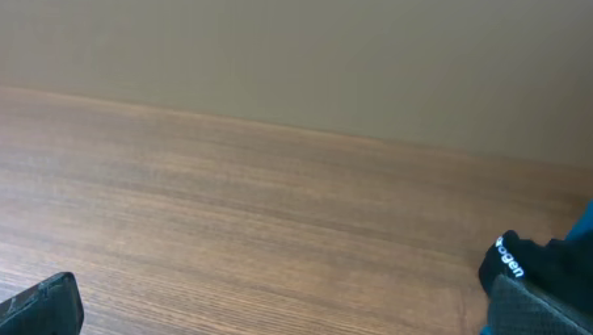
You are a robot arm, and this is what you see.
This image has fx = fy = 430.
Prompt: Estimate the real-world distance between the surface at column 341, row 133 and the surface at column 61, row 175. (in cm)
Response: 37.0 centimeters

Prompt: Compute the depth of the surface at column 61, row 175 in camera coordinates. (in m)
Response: 0.485 meters

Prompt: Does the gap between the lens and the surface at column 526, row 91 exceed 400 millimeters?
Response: Yes

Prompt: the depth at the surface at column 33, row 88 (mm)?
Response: 716 millimeters

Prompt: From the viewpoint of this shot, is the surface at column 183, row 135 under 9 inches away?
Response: No

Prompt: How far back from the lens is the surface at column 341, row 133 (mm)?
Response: 629 millimeters

